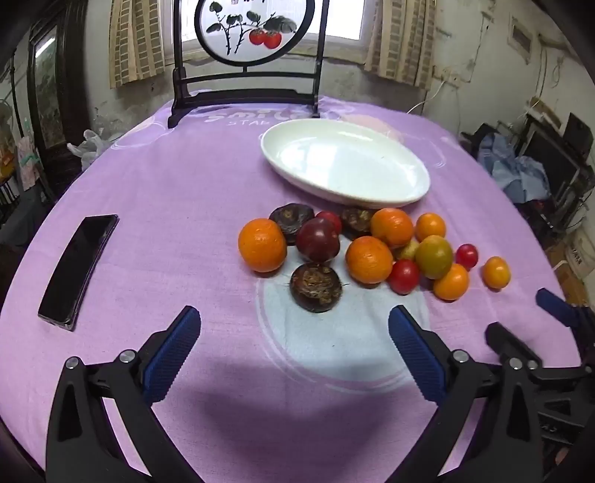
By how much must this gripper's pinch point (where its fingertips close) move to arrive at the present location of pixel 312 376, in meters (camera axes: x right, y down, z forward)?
(0.014, 0.062, 0.017)

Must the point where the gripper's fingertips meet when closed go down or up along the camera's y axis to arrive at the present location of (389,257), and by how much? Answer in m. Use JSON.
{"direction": "up", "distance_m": 0.024}

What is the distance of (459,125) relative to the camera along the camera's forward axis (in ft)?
3.200

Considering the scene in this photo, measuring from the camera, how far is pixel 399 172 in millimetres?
326

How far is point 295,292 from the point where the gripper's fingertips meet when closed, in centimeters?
4.8

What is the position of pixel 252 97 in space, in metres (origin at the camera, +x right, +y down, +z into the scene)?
(-0.100, -0.358, 0.464)

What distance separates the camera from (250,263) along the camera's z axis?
0.604 feet

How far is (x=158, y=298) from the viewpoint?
179 millimetres

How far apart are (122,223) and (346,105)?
56.7cm

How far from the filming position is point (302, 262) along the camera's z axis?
8.43 inches

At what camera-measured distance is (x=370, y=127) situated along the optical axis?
426 millimetres

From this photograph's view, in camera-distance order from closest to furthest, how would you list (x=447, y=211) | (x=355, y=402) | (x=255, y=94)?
(x=355, y=402) < (x=447, y=211) < (x=255, y=94)

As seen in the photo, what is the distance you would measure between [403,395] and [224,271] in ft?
0.621

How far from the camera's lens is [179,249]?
0.707ft

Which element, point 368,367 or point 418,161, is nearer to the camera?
point 368,367

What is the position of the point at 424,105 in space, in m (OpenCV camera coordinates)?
(0.713, -0.766, 0.932)

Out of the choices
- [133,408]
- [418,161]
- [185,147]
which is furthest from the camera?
[185,147]

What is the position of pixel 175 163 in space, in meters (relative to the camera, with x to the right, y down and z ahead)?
(-0.191, -0.131, 0.316)

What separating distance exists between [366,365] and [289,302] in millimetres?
82

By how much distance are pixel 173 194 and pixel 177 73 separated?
38.8 cm

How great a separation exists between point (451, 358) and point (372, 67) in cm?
112.8

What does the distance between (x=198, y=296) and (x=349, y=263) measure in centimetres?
13.5

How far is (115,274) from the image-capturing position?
18.8cm

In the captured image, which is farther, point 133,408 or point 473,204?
point 473,204

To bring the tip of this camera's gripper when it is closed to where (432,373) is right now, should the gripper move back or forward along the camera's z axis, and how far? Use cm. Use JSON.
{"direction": "back", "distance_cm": 6.8}

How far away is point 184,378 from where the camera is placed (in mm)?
139
